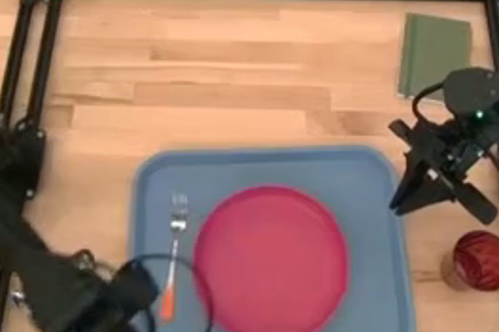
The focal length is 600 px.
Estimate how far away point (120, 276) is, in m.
0.793
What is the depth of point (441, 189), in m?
0.774
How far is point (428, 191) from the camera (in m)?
0.794
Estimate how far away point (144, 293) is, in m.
0.785
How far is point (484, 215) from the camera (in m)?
0.752
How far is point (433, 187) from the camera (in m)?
0.781
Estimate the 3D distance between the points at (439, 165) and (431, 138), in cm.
8.1
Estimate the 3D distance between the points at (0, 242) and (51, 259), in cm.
5.4
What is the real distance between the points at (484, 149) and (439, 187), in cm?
8.2
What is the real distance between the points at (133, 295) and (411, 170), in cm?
40.3
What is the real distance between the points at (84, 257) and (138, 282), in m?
0.089
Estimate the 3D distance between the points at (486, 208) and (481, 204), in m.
0.016
